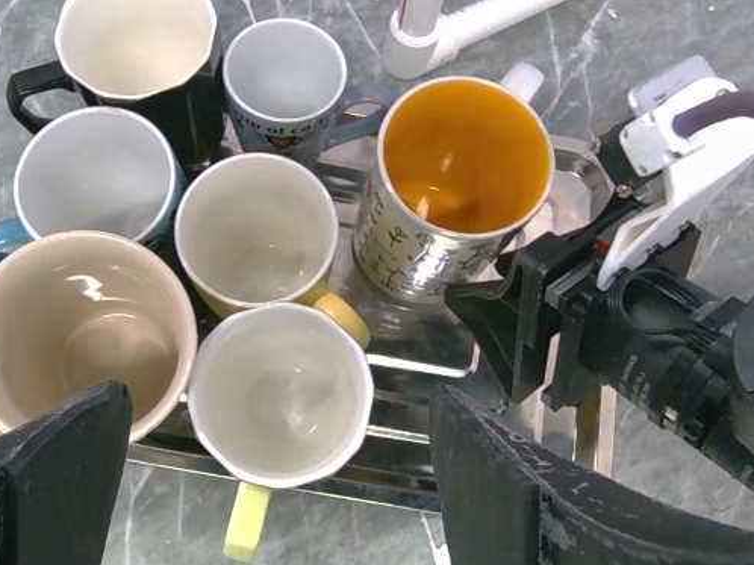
Q1. If the blue mug @ (99, 181) were reflected across the gripper in the camera view, which side of the gripper would it end up on, right or left?
A1. right

Q2. In the camera image, if the gripper moves a little to the right, is it moving away from or toward the blue mug @ (99, 181)?
A2. away from

